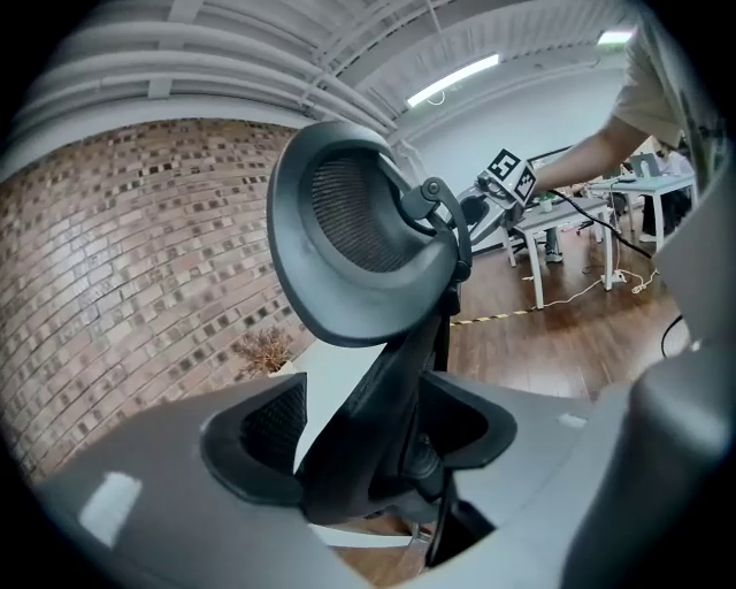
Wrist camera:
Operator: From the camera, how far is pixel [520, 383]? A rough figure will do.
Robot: I'd say 78 cm.
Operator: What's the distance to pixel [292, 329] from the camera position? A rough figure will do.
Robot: About 83 cm.
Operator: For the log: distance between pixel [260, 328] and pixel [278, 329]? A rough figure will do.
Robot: roughly 9 cm
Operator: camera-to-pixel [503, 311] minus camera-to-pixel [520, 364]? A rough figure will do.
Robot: It's 53 cm farther away.
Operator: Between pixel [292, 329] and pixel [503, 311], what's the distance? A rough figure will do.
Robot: Roughly 177 cm.
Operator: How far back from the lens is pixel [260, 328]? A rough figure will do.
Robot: The camera is 71 cm from pixel [260, 328].
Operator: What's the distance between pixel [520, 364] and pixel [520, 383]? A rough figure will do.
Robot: 16 cm
